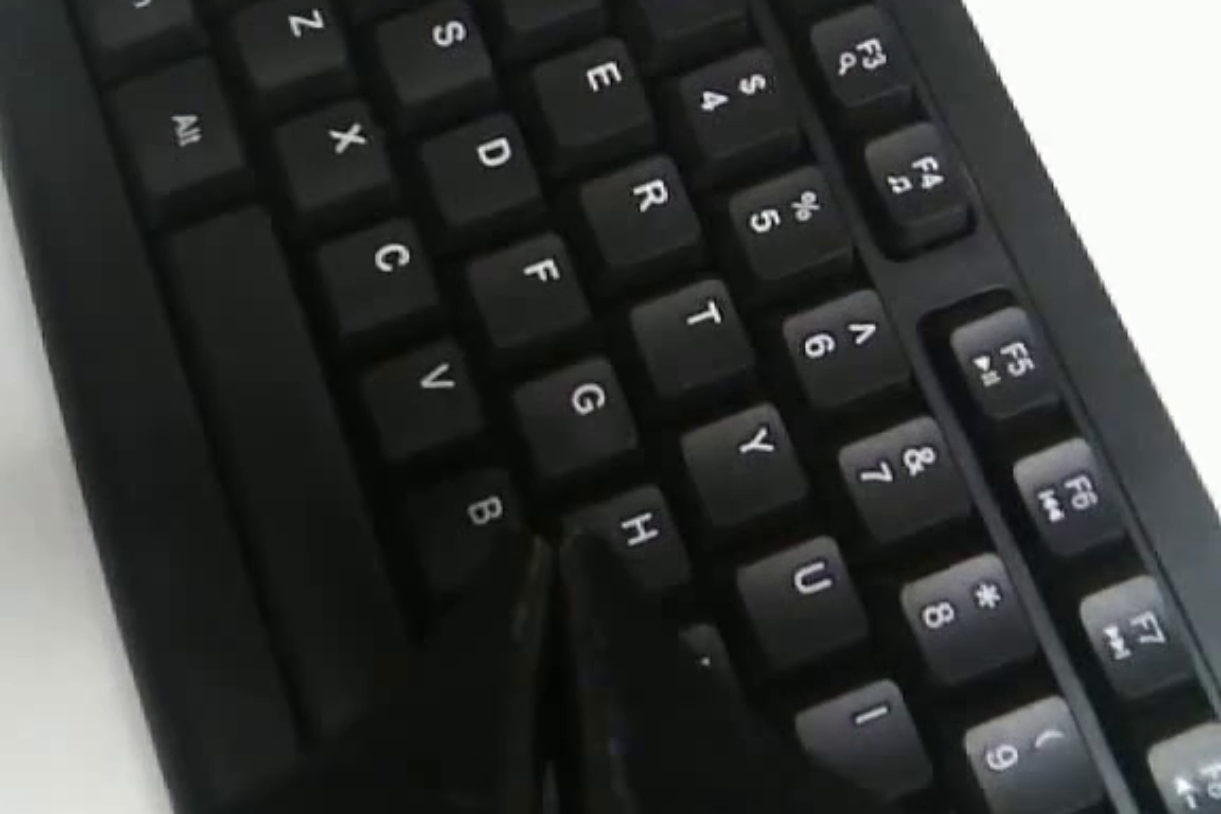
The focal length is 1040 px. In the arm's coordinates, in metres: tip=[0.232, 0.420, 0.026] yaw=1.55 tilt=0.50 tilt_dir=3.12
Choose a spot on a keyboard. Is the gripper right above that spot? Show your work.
Keyboard: at (501, 162)
Going straight down, the gripper lands at: (549, 646)
Error right in the picture ≈ -0.008 m
Error up in the picture ≈ 0.068 m
Picture right, in the arm's axes = (cos(yaw), sin(yaw)) = (cos(1.55), sin(1.55)) = (0.021, 1.000)
Picture up, in the arm's axes = (-sin(yaw), cos(yaw)) = (-1.000, 0.021)
Move = error right × picture right + error up × picture up = -0.008 × (0.021, 1.000) + 0.068 × (-1.000, 0.021) = (-0.068, -0.007) m
New position = tip + move = (0.232, 0.420) + (-0.068, -0.007) = (0.164, 0.413) m
Length of the move = √((-0.068)² + (-0.007)²) = 0.068 m
Lined up (within 0.02 m)? 0.068 ≥ 0.02, so no
